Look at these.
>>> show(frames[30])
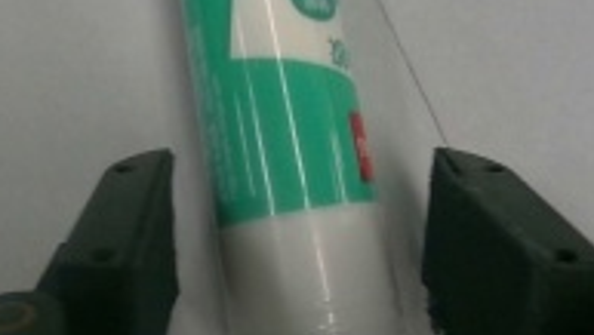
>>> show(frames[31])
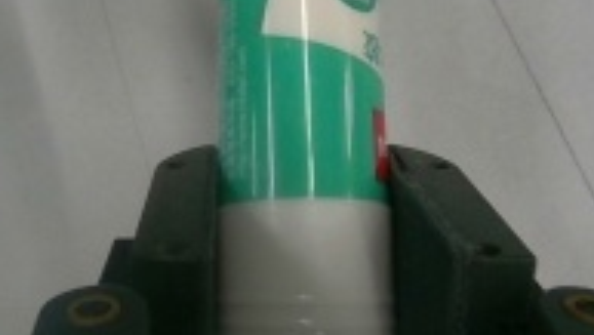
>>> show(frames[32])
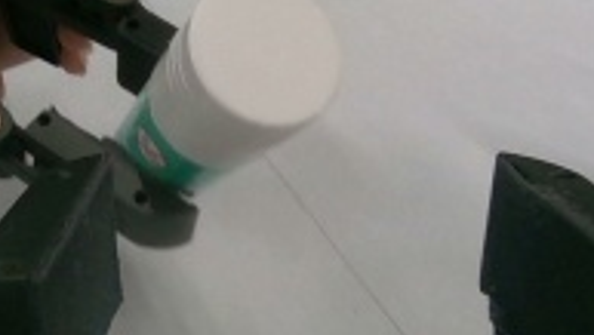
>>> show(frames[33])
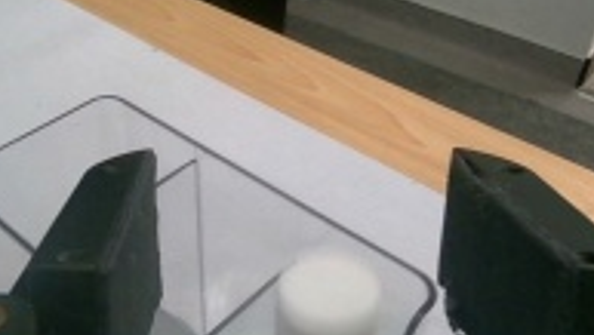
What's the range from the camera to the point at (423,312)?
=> 161mm
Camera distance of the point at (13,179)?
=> 197mm
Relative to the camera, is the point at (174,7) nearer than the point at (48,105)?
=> no
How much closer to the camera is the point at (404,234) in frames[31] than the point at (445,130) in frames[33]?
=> 339mm
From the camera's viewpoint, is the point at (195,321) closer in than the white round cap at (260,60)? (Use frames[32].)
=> no
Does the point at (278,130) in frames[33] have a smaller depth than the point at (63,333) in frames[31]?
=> no
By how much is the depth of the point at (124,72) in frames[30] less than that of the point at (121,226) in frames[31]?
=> 38mm
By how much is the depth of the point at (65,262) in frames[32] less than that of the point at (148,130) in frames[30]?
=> 40mm
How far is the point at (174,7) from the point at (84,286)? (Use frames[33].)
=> 486mm
